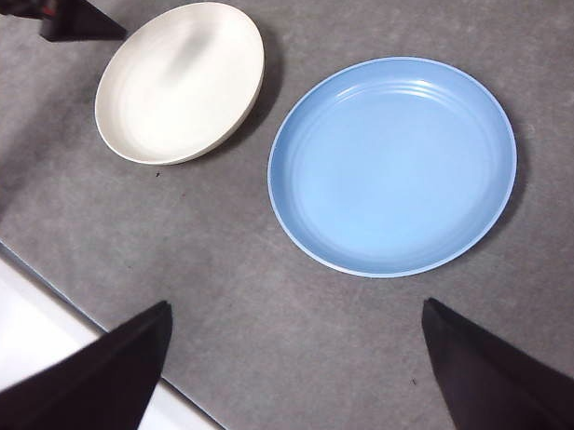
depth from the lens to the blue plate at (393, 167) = 360 millimeters.
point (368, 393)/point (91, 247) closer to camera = Point (368, 393).
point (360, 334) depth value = 327 millimeters.
